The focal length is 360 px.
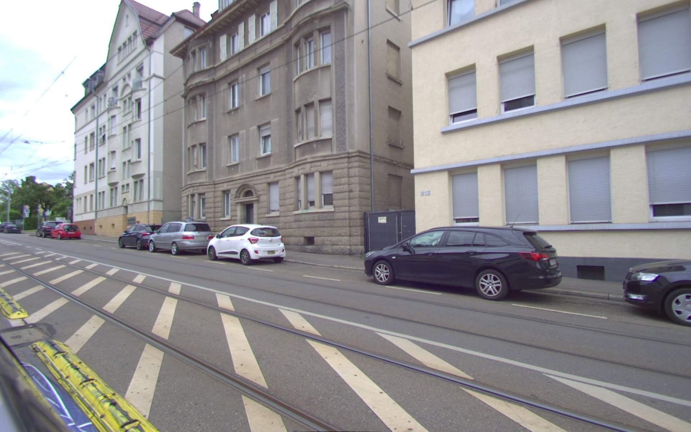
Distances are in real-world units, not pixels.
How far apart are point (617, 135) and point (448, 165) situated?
14.7 feet

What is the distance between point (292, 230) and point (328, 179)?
3.17m

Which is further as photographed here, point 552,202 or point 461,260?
point 552,202

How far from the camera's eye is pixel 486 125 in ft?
36.9

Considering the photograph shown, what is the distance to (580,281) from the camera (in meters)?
8.38

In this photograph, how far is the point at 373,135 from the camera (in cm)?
1624

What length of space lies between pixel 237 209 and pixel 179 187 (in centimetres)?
1168

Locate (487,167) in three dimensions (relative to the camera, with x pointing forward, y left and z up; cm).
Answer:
(1115, -457, 141)

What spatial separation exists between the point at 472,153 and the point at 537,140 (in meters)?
1.87

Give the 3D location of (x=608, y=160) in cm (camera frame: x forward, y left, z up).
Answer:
(941, -702, 137)

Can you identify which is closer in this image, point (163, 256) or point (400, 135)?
point (163, 256)

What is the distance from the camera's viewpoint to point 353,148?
1522 centimetres

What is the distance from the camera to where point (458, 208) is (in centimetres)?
1197

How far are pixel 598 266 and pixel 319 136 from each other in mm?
11266

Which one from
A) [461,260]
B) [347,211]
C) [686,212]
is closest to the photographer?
[461,260]

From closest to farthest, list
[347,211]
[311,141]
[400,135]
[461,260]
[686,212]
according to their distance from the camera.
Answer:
1. [461,260]
2. [686,212]
3. [347,211]
4. [311,141]
5. [400,135]

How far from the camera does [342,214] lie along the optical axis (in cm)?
1544

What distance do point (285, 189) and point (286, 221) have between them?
5.07ft

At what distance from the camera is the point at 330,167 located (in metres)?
15.9

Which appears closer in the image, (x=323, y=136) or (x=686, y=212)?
(x=686, y=212)

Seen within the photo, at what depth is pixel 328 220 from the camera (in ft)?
51.6

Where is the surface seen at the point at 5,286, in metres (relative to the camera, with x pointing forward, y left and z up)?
(8.09, 7.55, -1.58)

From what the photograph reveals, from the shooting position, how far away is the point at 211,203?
893 inches
